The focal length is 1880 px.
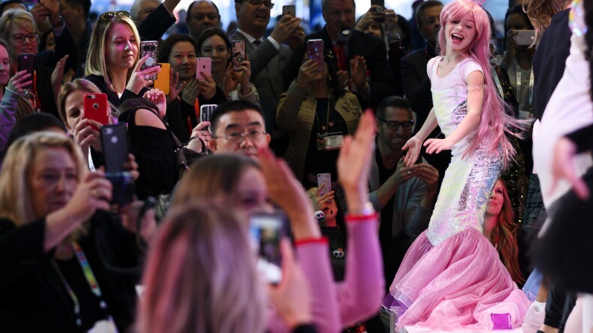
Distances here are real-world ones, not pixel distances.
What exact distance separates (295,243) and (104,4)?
56.4 ft

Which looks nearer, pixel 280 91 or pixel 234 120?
pixel 234 120

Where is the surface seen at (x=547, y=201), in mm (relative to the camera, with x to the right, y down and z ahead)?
(817, 115, 6095)

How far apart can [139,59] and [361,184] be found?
4.35 meters

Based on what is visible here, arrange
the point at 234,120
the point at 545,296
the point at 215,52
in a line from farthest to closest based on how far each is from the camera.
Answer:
1. the point at 215,52
2. the point at 545,296
3. the point at 234,120

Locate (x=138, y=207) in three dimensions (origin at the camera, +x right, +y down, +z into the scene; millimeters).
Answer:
(-416, 109, 4951)

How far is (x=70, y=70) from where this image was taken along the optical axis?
1123 centimetres

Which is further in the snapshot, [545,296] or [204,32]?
[204,32]

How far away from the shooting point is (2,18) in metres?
10.9

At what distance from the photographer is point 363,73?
11147 mm

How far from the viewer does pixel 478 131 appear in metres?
8.80

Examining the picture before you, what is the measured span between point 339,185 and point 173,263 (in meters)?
7.10

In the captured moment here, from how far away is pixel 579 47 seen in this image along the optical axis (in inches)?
228

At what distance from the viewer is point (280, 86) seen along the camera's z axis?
11251mm

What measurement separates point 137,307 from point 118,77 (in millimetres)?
3836

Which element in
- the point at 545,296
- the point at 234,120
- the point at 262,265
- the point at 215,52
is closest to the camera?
the point at 262,265

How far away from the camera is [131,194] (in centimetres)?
504

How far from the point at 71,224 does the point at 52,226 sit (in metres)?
0.05

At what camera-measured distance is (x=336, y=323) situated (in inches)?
168

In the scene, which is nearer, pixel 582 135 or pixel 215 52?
pixel 582 135

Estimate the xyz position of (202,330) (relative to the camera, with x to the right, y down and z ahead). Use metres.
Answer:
(-0.16, 0.28, 3.21)

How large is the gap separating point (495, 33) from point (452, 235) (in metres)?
2.20

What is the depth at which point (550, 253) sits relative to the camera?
5.22 meters
